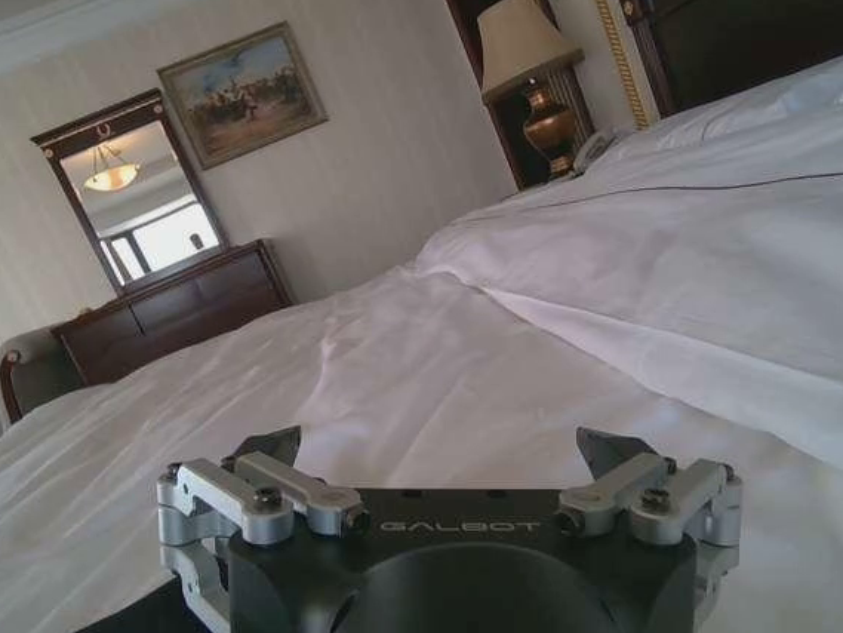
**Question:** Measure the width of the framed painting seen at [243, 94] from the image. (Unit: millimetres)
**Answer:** about 764 mm

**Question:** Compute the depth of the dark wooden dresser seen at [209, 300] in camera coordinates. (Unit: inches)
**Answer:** about 117.0 in

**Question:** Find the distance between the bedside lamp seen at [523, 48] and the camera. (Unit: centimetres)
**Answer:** about 218.0 cm

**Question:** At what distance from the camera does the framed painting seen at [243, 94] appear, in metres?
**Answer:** about 3.295 m

